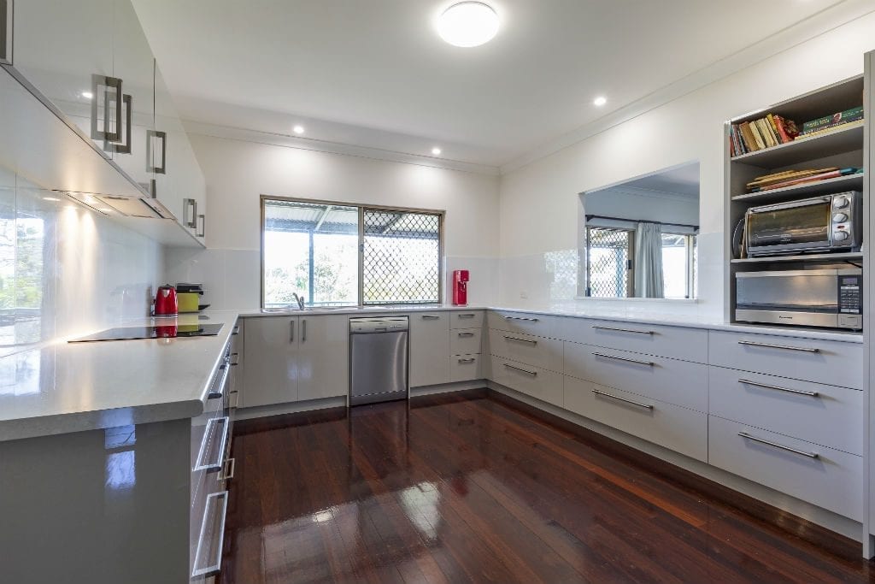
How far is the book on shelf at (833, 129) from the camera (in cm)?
189.1
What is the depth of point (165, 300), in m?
2.914
